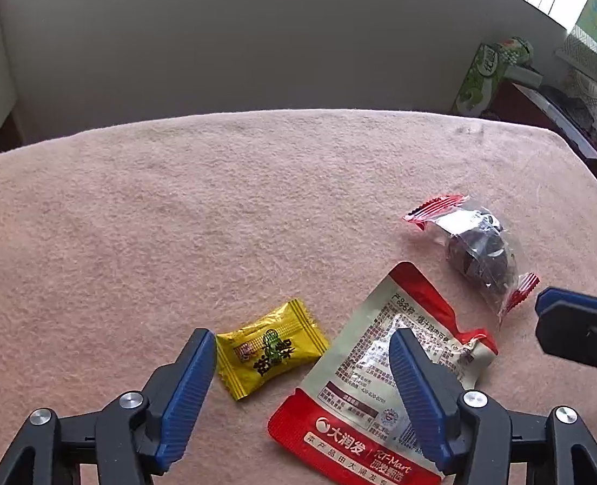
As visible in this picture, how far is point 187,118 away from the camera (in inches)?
8.85

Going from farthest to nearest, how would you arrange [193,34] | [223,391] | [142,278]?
1. [193,34]
2. [142,278]
3. [223,391]

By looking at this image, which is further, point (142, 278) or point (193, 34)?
point (193, 34)

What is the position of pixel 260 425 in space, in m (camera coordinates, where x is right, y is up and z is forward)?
(-0.015, -0.071, 0.115)

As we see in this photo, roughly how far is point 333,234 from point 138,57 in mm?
575

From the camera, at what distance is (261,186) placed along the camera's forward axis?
19.2 centimetres

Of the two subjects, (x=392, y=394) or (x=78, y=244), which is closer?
(x=392, y=394)

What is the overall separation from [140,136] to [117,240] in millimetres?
91

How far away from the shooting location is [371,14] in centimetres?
57.3

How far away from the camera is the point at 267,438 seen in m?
0.112

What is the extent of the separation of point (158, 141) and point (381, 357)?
19.0cm

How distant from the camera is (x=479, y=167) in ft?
0.820

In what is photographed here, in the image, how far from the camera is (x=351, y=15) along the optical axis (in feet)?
1.864

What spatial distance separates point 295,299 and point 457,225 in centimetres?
9.7

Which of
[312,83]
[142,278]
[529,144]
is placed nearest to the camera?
[142,278]

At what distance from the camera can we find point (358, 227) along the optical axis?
185mm

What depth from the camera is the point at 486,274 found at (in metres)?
0.155

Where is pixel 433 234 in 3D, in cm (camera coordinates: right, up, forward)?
(8.2, 0.5, 19.2)

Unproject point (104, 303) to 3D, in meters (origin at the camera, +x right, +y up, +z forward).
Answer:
(-0.090, -0.028, 0.133)

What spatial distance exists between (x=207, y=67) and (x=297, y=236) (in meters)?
0.559

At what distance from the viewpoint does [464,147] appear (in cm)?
26.4

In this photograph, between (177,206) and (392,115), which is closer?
(177,206)

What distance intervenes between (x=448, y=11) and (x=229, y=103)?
0.567 meters
